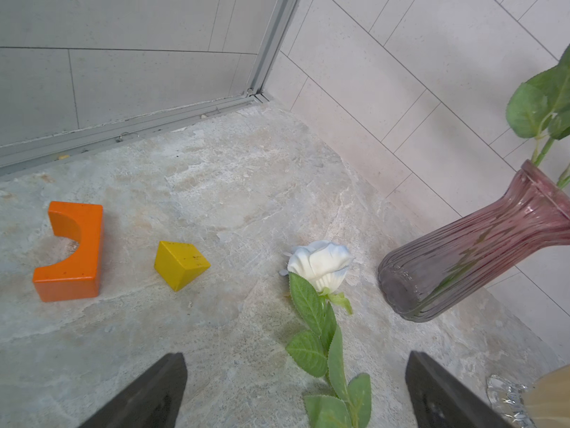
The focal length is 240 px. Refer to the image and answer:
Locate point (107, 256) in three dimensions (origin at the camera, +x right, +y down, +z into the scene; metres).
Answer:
(-0.142, 0.032, 0.200)

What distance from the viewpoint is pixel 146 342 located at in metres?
0.177

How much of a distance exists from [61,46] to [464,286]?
0.491m

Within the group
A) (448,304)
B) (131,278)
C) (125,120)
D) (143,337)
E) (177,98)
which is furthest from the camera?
(177,98)

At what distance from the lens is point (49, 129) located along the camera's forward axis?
282 mm

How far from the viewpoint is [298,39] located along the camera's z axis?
0.507 m

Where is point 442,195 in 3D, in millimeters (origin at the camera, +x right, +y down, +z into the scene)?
(348, -37, 510)

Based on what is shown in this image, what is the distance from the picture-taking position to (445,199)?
1.678 ft

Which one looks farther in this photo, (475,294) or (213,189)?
(475,294)

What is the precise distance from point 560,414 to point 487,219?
23.8 centimetres

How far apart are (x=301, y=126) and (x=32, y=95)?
0.396 metres

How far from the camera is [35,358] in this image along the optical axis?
149 millimetres

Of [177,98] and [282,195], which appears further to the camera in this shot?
[177,98]

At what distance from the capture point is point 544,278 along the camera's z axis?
0.483m

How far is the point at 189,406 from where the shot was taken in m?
0.166

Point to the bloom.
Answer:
[317, 261]

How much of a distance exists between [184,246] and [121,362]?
3.41 inches

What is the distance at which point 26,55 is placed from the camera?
23.1 cm
